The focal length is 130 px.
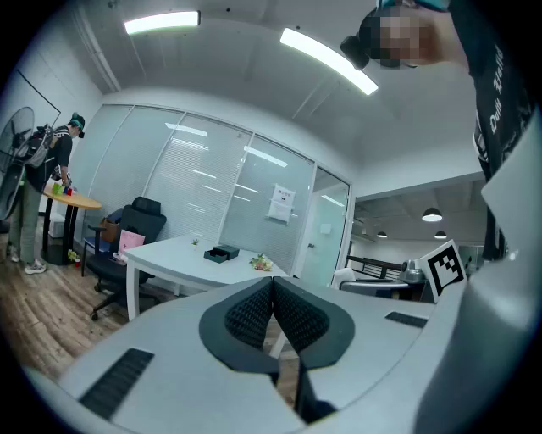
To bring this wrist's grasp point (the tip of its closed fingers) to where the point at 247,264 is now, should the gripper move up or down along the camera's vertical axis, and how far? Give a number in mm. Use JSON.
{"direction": "down", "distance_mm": 335}

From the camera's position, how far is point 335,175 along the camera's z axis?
2.21 meters

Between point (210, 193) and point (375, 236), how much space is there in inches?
235.77

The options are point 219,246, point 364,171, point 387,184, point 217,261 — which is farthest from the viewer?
point 364,171

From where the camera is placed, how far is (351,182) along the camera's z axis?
234.6 centimetres

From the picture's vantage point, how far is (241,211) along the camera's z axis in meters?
1.63

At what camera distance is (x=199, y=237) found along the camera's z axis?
144.5 cm

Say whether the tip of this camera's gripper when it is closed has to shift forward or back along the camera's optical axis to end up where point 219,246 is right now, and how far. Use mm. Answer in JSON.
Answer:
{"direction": "forward", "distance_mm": 932}

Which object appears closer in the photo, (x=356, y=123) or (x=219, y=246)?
(x=219, y=246)

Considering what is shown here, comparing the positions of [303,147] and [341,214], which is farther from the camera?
[341,214]

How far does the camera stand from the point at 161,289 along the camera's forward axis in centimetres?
119.9

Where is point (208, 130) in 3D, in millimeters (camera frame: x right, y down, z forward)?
(-897, -1234, 1529)

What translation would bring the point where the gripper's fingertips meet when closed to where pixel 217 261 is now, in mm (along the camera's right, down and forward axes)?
(-380, 255, 706)

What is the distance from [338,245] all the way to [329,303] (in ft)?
8.33

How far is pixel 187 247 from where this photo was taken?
0.93 metres

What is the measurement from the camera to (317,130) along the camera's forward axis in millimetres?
2154

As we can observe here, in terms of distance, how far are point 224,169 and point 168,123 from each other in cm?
120.1

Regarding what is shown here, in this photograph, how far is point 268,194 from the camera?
1.76 metres

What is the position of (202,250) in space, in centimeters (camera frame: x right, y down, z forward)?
(-58.3, 28.8, 99.7)

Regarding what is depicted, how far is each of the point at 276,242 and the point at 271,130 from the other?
1775 millimetres

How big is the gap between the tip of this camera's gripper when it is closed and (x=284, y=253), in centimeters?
176.1

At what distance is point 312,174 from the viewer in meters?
2.02

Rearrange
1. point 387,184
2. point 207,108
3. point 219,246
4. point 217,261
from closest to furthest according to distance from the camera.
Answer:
1. point 217,261
2. point 219,246
3. point 207,108
4. point 387,184

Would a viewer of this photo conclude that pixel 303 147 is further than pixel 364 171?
No

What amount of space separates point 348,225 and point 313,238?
0.79 metres

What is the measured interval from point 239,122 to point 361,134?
2.53 metres

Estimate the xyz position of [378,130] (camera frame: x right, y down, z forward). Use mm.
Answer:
(2188, -1778, 1861)
